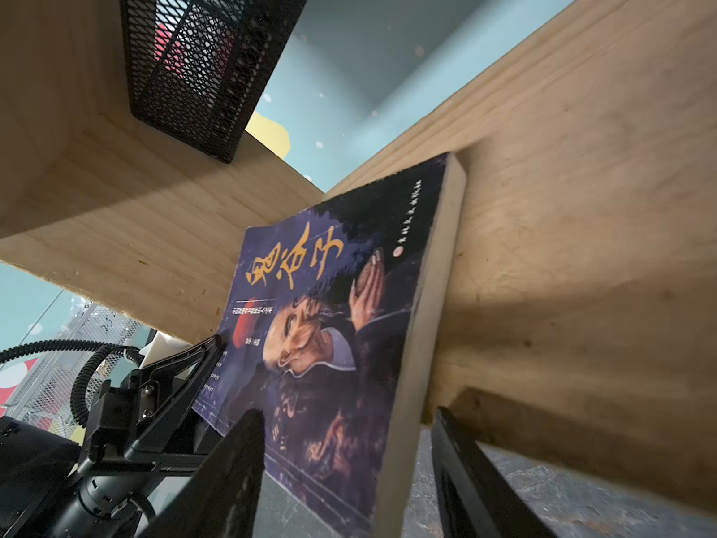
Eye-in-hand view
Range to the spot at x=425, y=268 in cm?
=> The camera is 11.5 cm from the spot at x=425, y=268.
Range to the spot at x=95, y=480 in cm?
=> The camera is 22.3 cm from the spot at x=95, y=480.
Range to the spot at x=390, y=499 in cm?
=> The camera is 9.5 cm from the spot at x=390, y=499.
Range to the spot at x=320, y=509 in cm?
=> The camera is 10.3 cm from the spot at x=320, y=509.
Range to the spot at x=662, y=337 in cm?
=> The camera is 7.0 cm from the spot at x=662, y=337.
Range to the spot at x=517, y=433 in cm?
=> The camera is 8.4 cm from the spot at x=517, y=433.
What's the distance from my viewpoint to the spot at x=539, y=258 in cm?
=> Around 10.2 cm.
